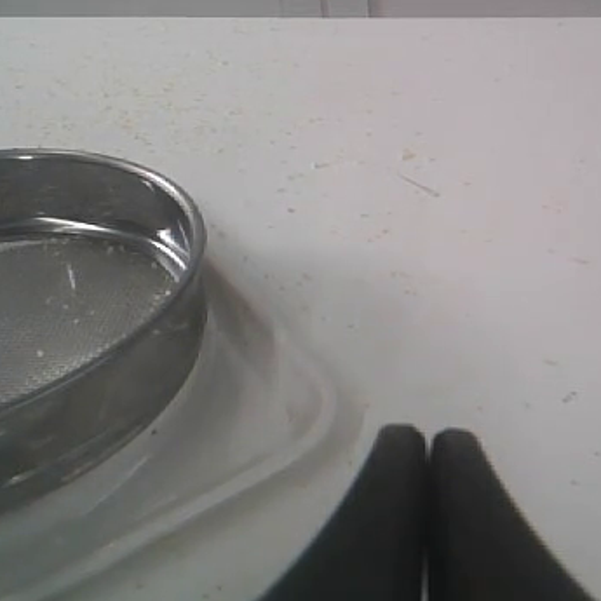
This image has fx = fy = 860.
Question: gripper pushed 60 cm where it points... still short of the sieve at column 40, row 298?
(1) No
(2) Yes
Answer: 1

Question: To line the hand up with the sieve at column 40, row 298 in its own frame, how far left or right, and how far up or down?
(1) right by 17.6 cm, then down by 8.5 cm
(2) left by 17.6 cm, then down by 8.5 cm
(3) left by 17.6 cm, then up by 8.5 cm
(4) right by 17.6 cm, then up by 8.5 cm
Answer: 2

